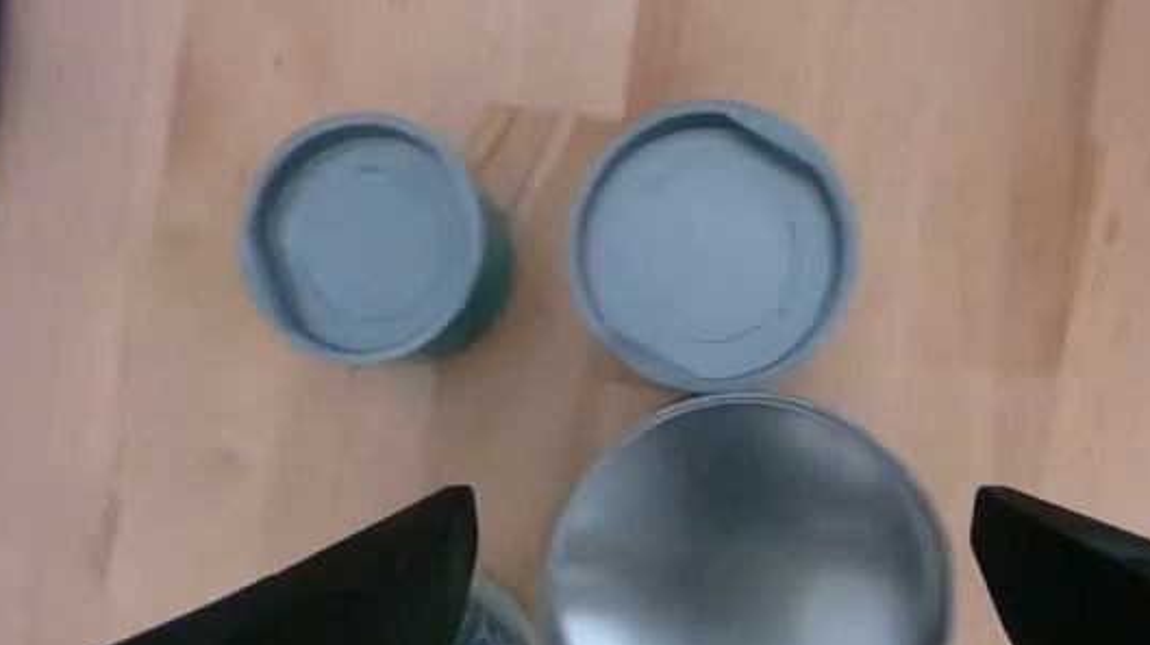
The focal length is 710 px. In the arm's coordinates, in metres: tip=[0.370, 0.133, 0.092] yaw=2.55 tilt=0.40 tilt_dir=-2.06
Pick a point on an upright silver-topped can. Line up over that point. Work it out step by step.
Upright silver-topped can: at (744, 580)
Spot straight below the gripper: (737, 506)
Offset right in the image ≈ 0.001 m
Offset up in the image ≈ -0.011 m
Image right, in the arm's axes = (cos(yaw), sin(yaw)) = (cos(2.55), sin(2.55)) = (-0.830, 0.558)
Image up, in the arm's axes = (-sin(yaw), cos(yaw)) = (-0.558, -0.830)
Move = offset right × image right + offset up × image up = 0.001 × (-0.830, 0.558) + (-0.011) × (-0.558, -0.830) = (0.005, 0.010) m
Target = tip + move = (0.370, 0.133) + (0.005, 0.010) = (0.375, 0.143) m
Distance to move = √(0.005² + 0.010²) = 0.011 m
Lined up to begin with (within 0.02 m)? 0.011 < 0.02, so yes
